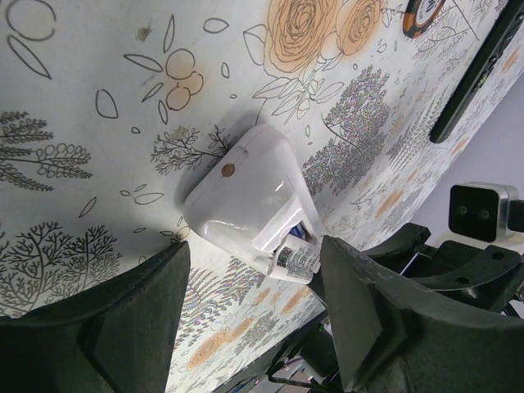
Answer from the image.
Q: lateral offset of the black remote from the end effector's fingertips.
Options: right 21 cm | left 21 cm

right 21 cm

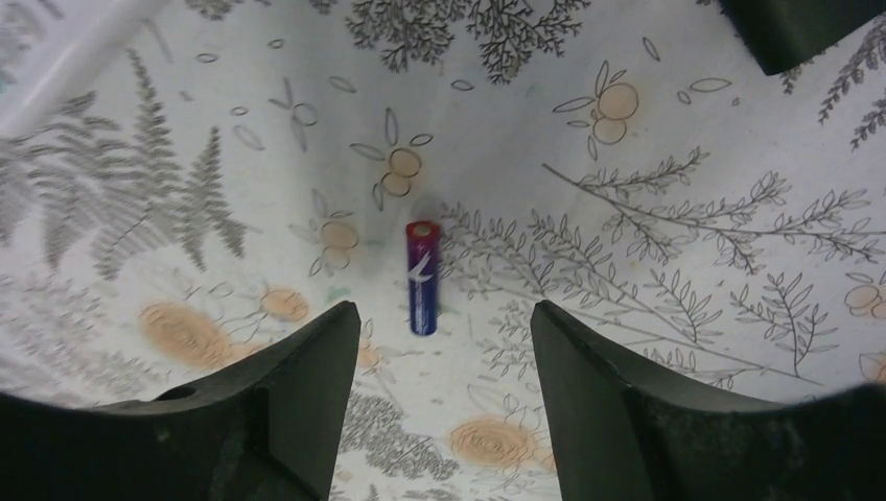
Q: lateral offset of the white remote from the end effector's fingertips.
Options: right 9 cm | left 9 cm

left 9 cm

